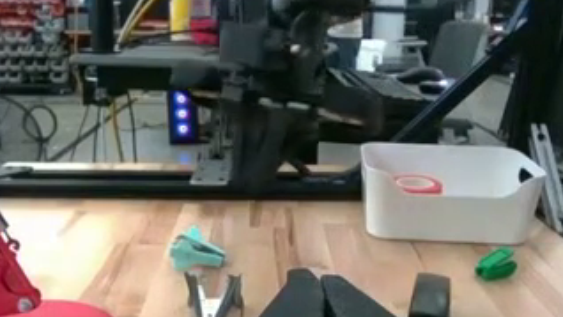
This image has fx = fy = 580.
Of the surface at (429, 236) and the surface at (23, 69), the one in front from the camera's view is the surface at (429, 236).
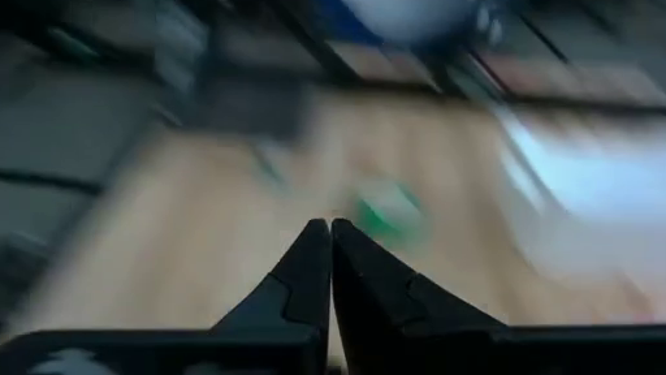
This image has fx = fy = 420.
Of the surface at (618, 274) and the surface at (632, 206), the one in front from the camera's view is the surface at (618, 274).
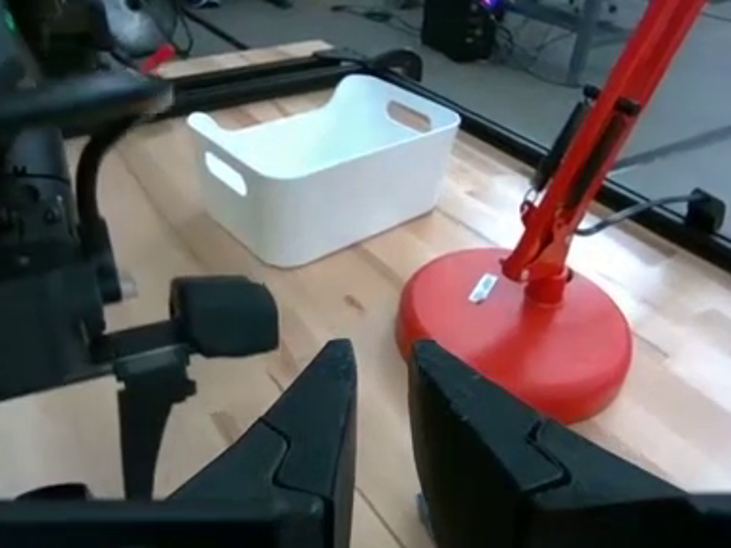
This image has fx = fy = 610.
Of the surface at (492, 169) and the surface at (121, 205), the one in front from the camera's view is the surface at (121, 205).
